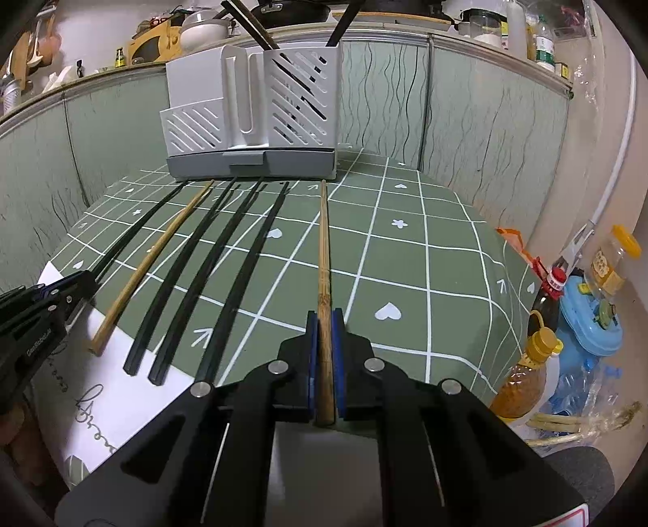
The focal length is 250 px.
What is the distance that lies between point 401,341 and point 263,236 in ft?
0.423

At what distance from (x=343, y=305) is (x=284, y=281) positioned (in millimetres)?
42

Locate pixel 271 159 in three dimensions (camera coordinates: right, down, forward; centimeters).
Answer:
(-5.8, -11.6, 27.2)

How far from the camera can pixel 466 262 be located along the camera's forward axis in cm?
17.0

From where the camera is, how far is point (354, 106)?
1.894 ft

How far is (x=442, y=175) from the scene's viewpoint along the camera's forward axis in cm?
60.3

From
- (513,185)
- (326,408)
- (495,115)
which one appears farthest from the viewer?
(513,185)

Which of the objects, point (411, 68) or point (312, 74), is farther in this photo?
point (411, 68)

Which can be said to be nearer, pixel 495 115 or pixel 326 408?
pixel 326 408

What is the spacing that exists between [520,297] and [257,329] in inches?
10.14

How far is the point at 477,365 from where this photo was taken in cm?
11.8

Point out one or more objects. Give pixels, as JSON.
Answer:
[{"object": "blue container", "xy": [591, 320]}]

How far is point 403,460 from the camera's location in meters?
0.041

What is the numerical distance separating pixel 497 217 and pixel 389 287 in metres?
0.682

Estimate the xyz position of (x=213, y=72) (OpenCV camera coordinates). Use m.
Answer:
(-0.133, -0.229, 0.221)

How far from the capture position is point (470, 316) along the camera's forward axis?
0.442 ft

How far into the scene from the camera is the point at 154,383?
0.319 ft

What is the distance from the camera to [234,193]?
0.260m
